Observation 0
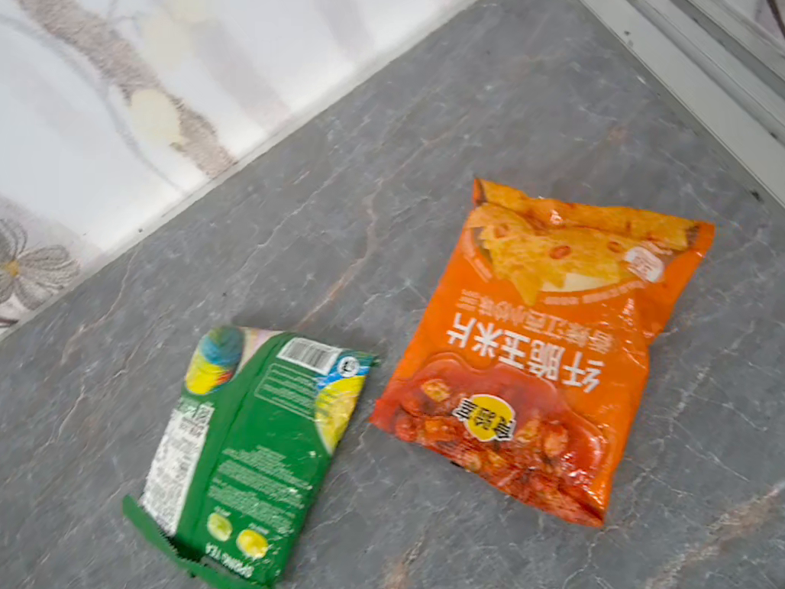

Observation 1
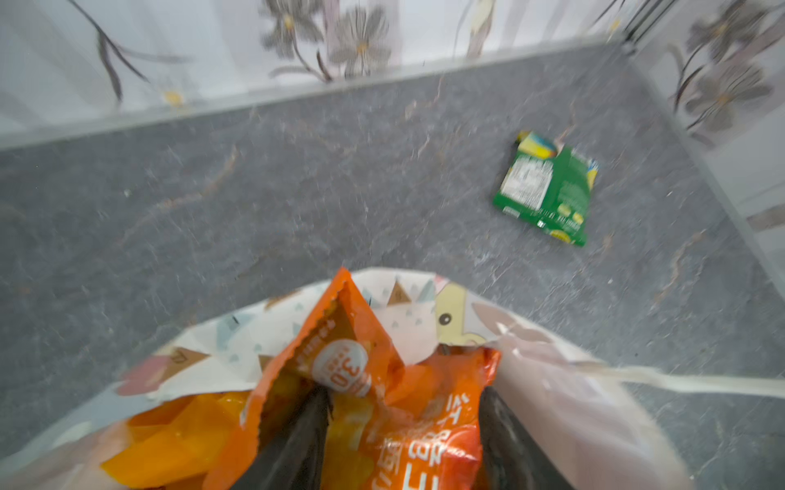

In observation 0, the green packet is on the left.
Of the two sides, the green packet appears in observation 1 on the right.
